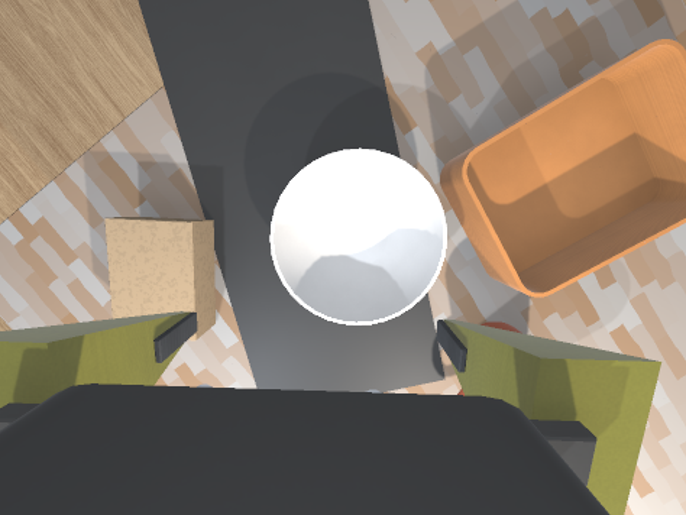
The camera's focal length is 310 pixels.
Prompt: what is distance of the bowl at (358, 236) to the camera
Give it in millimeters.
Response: 318 millimeters

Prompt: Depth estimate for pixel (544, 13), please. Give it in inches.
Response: 11.5 inches

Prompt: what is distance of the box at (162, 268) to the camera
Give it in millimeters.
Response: 282 millimeters

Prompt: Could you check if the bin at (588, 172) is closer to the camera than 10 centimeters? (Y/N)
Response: N

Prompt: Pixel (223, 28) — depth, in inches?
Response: 11.7 inches

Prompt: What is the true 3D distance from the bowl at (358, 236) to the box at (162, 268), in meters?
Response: 0.184 meters

